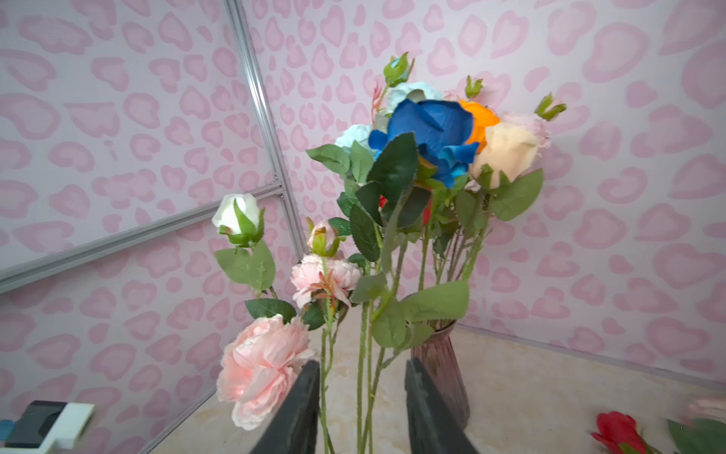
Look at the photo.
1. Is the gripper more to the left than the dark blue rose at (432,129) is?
Yes
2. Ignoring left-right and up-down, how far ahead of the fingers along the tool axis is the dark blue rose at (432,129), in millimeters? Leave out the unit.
105
